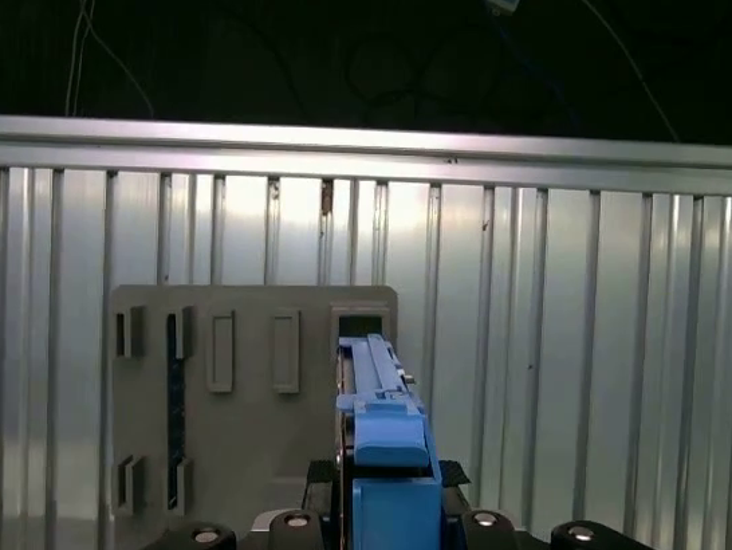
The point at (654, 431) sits 16.1 inches from the camera.
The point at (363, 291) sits 15.3 inches from the camera.
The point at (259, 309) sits 15.0 inches from the camera.
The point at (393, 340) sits 15.3 inches from the camera.
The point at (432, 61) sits 47.9 inches from the camera.
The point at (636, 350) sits 16.0 inches from the camera.
